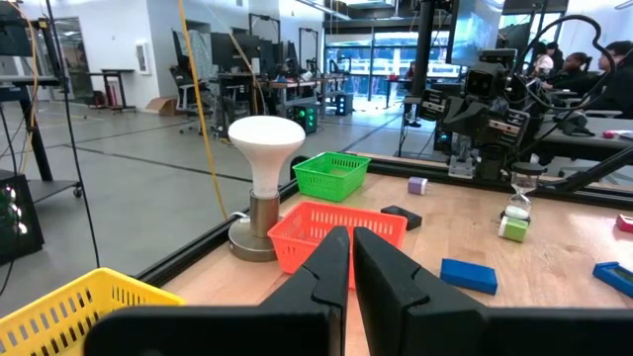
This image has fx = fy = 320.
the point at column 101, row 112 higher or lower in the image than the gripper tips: higher
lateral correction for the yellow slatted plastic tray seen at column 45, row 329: left
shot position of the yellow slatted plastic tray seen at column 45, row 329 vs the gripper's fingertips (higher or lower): lower
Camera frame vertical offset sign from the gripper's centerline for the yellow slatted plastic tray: down
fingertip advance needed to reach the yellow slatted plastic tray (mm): 111
